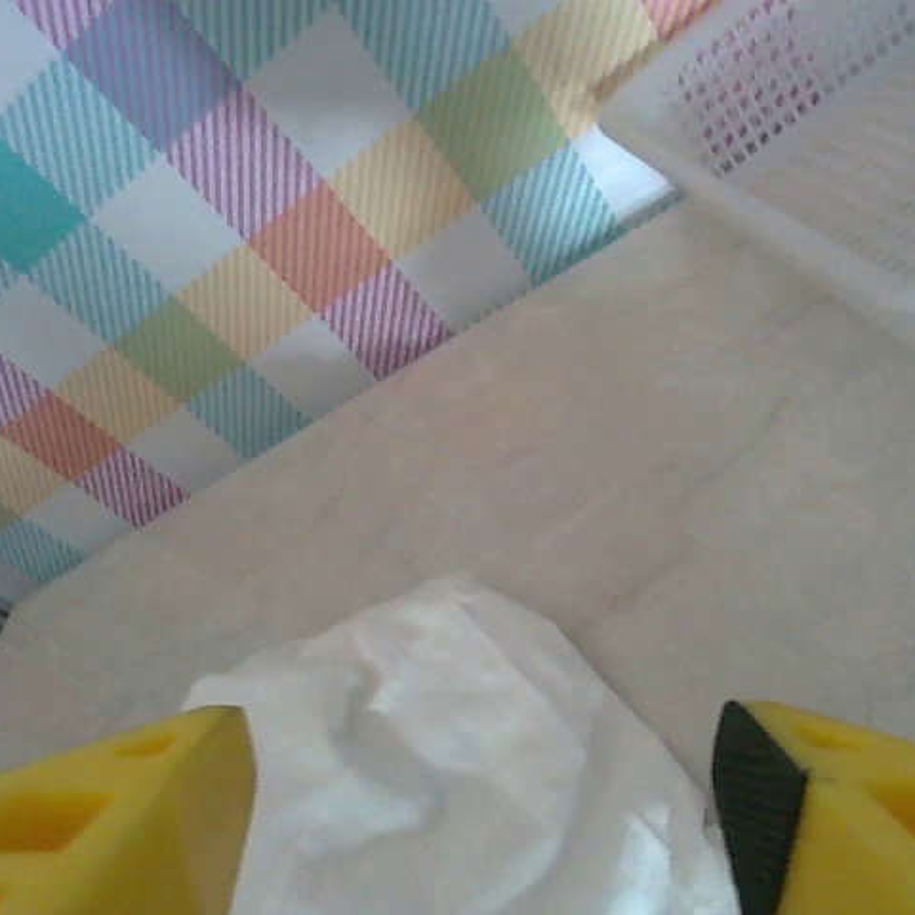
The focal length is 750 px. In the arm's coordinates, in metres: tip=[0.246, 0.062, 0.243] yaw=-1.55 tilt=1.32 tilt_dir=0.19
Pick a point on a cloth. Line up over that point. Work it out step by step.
Cloth: at (448, 763)
Going straight down, the gripper lands: below the picture
Gap right in the picture ≈ -0.149 m
Gap up in the picture ≈ 0.109 m
Picture right, in the arm's axes = (cos(yaw), sin(yaw)) = (cos(-1.55), sin(-1.55)) = (0.021, -1.000)
Picture up, in the arm's axes = (-sin(yaw), cos(yaw)) = (1.000, 0.021)
Move = gap right × picture right + gap up × picture up = -0.149 × (0.021, -1.000) + 0.109 × (1.000, 0.021) = (0.106, 0.151) m
New position = tip + move = (0.246, 0.062) + (0.106, 0.151) = (0.352, 0.213) m
Distance to move = √(0.106² + 0.151²) = 0.184 m
Lined up already (within 0.02 m)? 0.184 ≥ 0.02, so no
